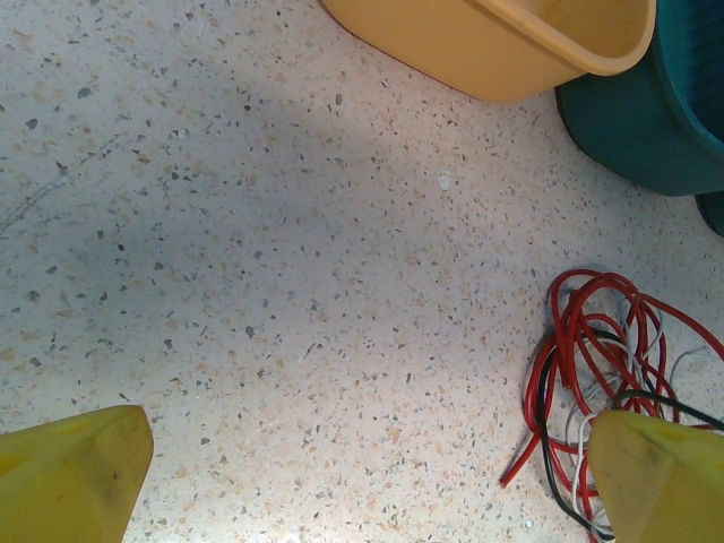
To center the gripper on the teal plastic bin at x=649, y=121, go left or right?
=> Right
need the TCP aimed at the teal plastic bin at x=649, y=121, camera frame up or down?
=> Up
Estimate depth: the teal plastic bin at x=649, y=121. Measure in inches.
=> About 8.7 in
